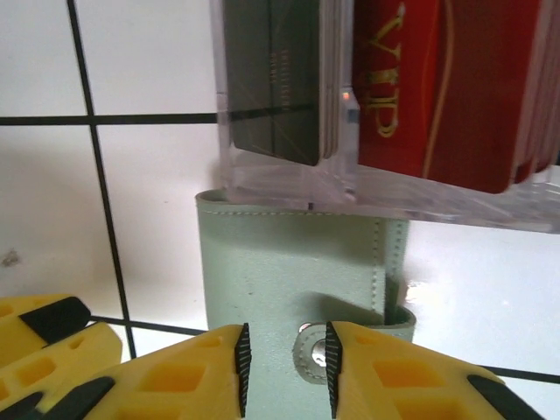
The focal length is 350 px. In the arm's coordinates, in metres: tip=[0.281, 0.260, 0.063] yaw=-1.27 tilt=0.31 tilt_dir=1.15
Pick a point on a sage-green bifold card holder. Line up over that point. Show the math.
Sage-green bifold card holder: pixel (286, 271)
Going straight down, the gripper lands at: (308, 282)
Offset right in the image ≈ -0.008 m
Offset up in the image ≈ 0.004 m
Image right, in the arm's axes = (cos(yaw), sin(yaw)) = (cos(-1.27), sin(-1.27)) = (0.296, -0.955)
Image up, in the arm's axes = (-sin(yaw), cos(yaw)) = (0.955, 0.296)
Move = offset right · image right + offset up · image up = -0.008 · (0.296, -0.955) + 0.004 · (0.955, 0.296) = (0.001, 0.009) m
New position = tip + move = (0.281, 0.260) + (0.001, 0.009) = (0.282, 0.269) m
Distance to move = √(0.001² + 0.009²) = 0.009 m
Lined up before moving (within 0.02 m)? 0.009 < 0.02, so yes
